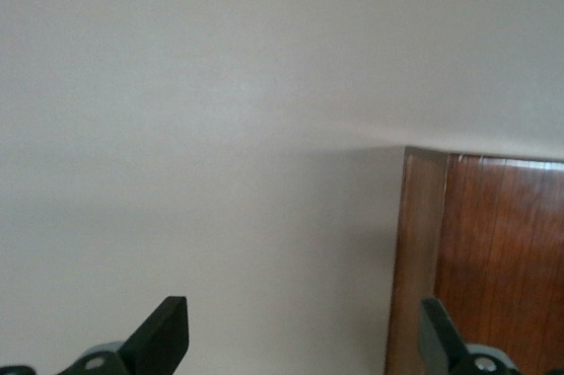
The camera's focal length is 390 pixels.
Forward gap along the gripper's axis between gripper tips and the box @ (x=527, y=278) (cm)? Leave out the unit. 13.2
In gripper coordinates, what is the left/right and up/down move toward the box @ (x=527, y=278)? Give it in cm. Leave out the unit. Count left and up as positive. [-16.3, -3.2]
